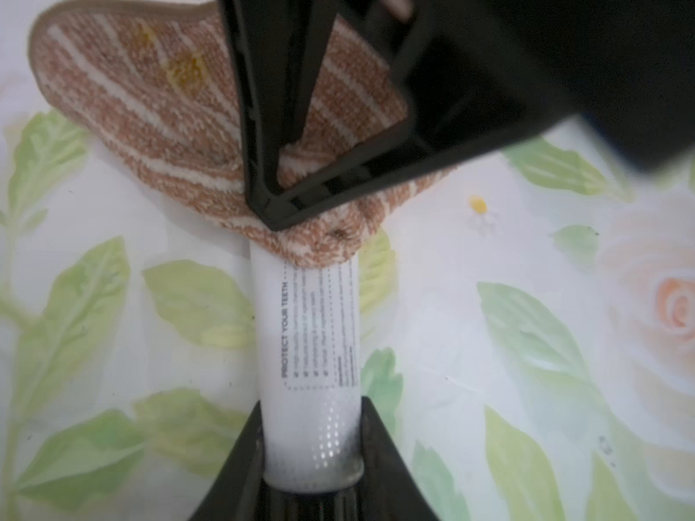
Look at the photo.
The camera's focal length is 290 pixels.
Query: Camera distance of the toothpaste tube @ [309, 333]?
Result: 9.0 centimeters.
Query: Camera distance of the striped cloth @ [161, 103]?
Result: 9.3 centimeters.
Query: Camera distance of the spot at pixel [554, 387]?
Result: 12.0 centimeters.
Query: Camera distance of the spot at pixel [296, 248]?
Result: 9.5 centimeters.
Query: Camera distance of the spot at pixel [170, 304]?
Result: 9.9 centimeters.
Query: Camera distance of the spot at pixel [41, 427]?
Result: 8.3 centimeters.
